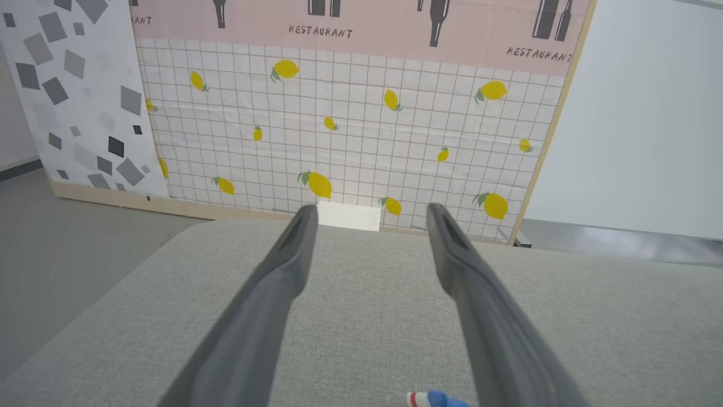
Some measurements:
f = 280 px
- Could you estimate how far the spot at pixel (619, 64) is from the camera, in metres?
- Approx. 0.860 m.
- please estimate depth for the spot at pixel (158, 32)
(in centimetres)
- Approx. 77.3 cm.
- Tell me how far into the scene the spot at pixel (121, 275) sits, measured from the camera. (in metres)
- Approx. 0.788 m.
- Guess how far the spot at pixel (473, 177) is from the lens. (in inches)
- Approx. 34.3 in.
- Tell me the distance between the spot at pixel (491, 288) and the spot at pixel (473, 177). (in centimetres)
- Approx. 87.0 cm.
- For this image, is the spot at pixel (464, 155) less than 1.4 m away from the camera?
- Yes.
